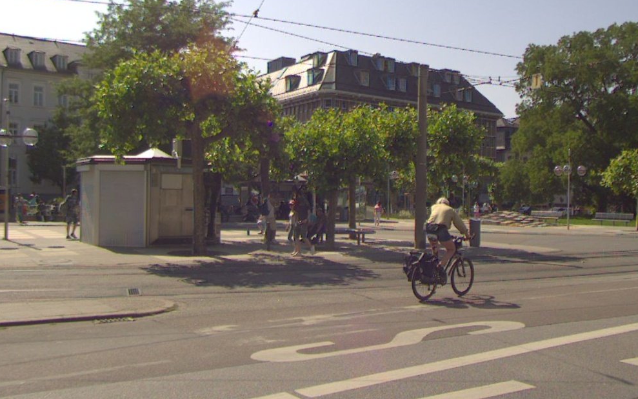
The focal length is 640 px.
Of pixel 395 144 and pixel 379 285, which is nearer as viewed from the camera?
pixel 379 285

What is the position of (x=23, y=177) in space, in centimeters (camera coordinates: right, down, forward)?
(-3024, -211, 6441)

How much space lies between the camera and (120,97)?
17.1 m

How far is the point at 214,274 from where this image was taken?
14365 millimetres

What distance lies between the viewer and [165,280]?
13328 millimetres

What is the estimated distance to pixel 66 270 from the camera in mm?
14514

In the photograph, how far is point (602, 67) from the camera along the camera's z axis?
69145mm

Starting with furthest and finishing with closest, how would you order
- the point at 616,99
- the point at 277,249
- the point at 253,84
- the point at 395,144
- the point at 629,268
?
the point at 616,99
the point at 395,144
the point at 277,249
the point at 253,84
the point at 629,268

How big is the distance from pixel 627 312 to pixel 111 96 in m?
13.5

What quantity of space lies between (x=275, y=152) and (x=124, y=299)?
27.3ft

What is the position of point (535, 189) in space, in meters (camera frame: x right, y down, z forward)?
(23.29, -1.04, 68.84)

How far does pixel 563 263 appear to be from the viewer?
17.4 metres

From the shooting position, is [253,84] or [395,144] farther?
[395,144]

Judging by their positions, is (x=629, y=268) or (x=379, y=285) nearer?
(x=379, y=285)

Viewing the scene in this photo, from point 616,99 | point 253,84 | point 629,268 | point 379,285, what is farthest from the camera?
point 616,99

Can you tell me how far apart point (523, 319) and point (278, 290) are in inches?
197

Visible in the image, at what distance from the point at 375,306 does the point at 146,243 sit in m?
11.8

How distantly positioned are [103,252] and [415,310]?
1142cm

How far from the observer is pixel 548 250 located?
21718mm

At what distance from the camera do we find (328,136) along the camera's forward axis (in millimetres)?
20929

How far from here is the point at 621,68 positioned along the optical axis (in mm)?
66336

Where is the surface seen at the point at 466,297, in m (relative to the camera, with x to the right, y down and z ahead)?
(2.47, 1.59, 10.76)

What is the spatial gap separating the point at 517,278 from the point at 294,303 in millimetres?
6116
